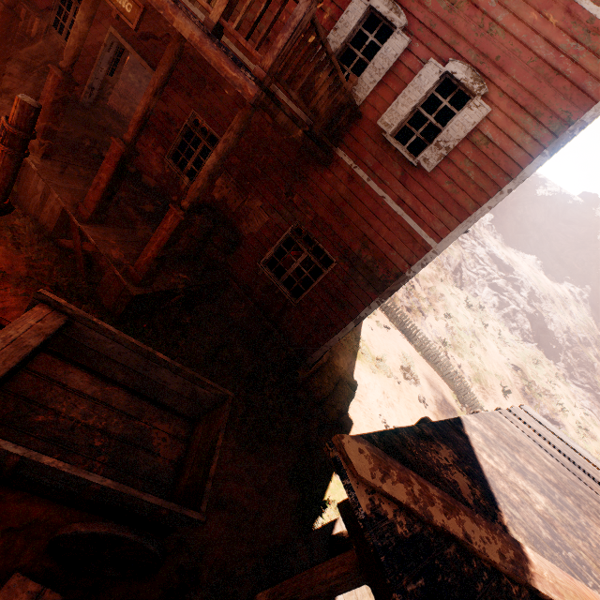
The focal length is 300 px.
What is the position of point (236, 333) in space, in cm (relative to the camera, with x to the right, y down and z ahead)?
(-173, 91, 820)

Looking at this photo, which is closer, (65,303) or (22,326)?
(22,326)

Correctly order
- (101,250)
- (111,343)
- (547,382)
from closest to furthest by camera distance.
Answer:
(111,343) → (101,250) → (547,382)

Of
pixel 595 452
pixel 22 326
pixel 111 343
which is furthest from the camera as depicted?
pixel 595 452

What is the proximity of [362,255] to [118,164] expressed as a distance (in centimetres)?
496

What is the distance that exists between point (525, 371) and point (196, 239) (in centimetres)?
3184

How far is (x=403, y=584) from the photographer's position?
1382mm

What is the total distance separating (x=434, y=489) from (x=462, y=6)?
752cm

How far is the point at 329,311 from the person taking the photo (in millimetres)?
7125

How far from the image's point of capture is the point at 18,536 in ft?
10.5

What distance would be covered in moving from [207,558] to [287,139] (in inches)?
308

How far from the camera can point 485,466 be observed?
2.82 metres

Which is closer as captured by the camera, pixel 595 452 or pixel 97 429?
pixel 97 429

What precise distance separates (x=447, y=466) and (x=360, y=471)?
1.15 meters

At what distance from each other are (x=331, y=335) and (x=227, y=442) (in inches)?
126

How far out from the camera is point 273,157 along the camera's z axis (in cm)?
704

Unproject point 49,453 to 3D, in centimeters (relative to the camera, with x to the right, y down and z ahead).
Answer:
(-256, 157, 307)

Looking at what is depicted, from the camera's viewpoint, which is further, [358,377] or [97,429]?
[358,377]

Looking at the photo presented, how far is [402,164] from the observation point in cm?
604

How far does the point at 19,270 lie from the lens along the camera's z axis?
523cm

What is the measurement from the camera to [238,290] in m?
7.86

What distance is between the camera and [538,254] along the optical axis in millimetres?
49375

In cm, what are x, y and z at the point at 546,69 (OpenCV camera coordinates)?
(412, -385, 502)
